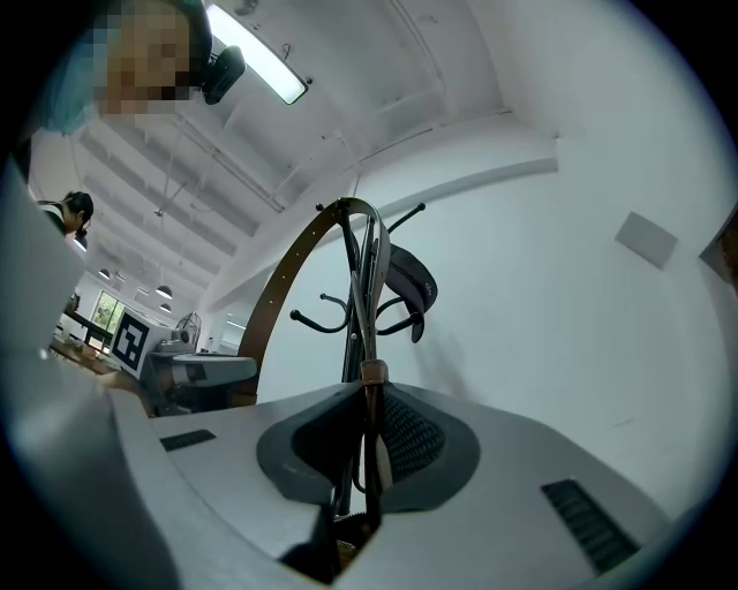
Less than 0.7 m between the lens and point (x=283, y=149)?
No.
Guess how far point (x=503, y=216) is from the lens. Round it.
~0.6 m.
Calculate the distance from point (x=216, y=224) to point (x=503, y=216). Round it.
~4.5 m.
